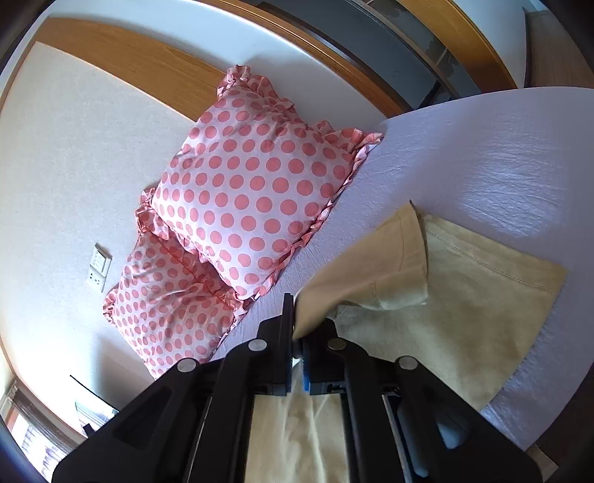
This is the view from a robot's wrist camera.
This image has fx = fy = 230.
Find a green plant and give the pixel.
not in frame
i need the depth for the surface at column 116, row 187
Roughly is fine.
approximately 512 mm
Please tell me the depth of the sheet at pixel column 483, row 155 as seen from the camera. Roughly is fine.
approximately 150 mm
